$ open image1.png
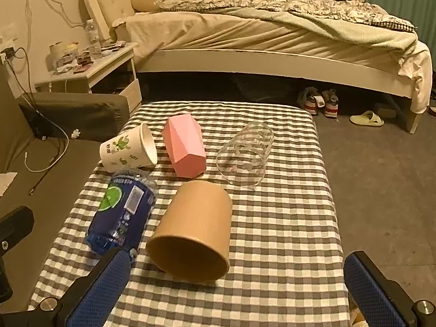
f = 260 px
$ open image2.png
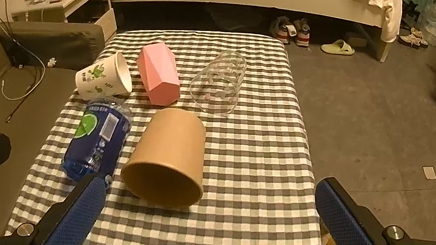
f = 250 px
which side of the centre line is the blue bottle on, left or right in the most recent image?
Left
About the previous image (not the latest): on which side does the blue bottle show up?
Left
